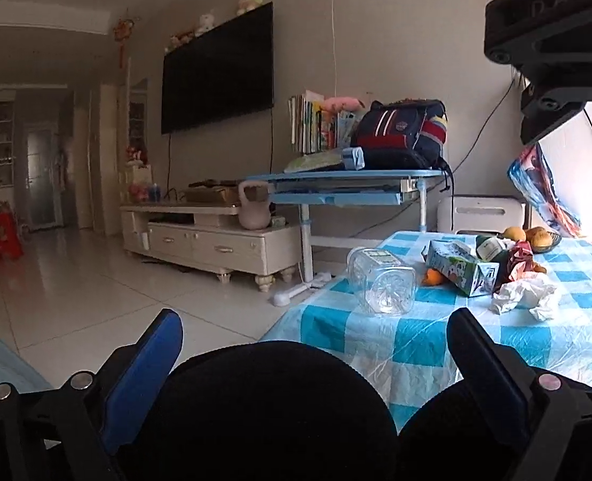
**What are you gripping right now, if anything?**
Nothing that I can see

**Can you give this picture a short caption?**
Living room with a cluttered checked table

**Tell me how much more distant the spot at pixel x=129, y=31 is than the spot at pixel x=231, y=338. Reply in plain English.**
By about 1.15m.

**What is the distance between the camera and the wall television seen at x=218, y=70? Reply in plain English.**
The wall television seen at x=218, y=70 sits about 1.99m away.

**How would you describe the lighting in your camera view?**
Soft indoor daylight, dimmer at left

**which one closer to camera, the spot at pixel x=392, y=274 or the spot at pixel x=520, y=118? Reply in plain English.**
That's the spot at pixel x=392, y=274.

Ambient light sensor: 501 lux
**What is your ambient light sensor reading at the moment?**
My ambient light sensor reads 501 lux.

